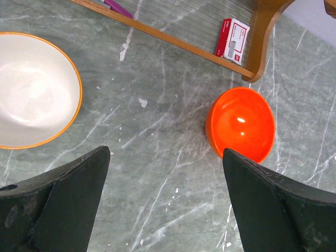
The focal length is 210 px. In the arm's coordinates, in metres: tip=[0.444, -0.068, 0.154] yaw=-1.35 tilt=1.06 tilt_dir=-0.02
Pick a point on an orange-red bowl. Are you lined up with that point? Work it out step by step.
Orange-red bowl: at (241, 123)
Where the gripper would land if lowered vertically: (130, 154)
Gap right in the image: about 0.160 m
Gap up in the image: about 0.047 m
Image right, in the arm's axes = (cos(yaw), sin(yaw)) = (cos(-1.35), sin(-1.35)) = (0.219, -0.976)
Image up, in the arm's axes = (-sin(yaw), cos(yaw)) = (0.976, 0.219)
Move = gap right * image right + gap up * image up = 0.160 * (0.219, -0.976) + 0.047 * (0.976, 0.219) = (0.081, -0.146) m
New position = tip + move = (0.444, -0.068) + (0.081, -0.146) = (0.525, -0.214) m
Length of the move = sqrt(0.081^2 + (-0.146)^2) = 0.167 m
Lined up (within 0.02 m)? 0.167 >= 0.02, so no
